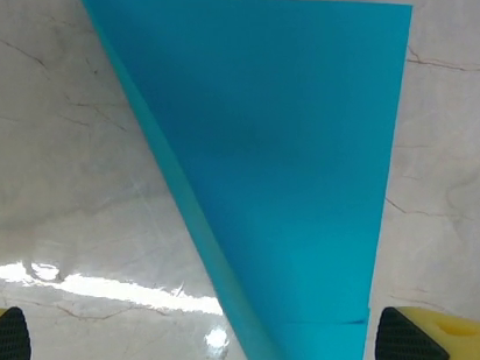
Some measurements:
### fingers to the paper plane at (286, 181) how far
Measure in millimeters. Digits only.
63

